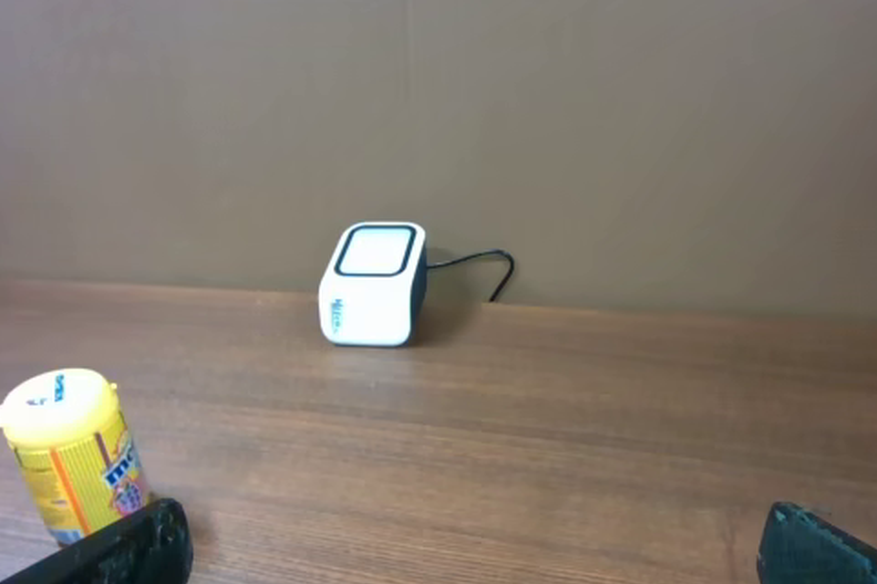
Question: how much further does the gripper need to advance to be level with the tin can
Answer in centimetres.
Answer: 19.0

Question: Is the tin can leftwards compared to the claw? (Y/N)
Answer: Y

